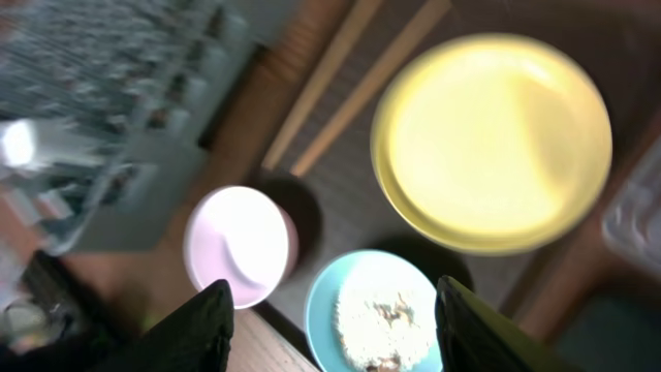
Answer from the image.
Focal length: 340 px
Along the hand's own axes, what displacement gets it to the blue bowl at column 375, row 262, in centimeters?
right by 4.2 centimeters, down by 11.6 centimeters, forward by 17.1 centimeters

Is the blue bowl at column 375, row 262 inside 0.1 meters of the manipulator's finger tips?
no

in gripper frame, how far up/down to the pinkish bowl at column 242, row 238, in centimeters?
down by 14.3 centimeters

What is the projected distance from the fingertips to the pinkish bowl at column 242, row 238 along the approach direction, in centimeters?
24.9 centimeters

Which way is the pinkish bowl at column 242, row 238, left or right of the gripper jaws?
left

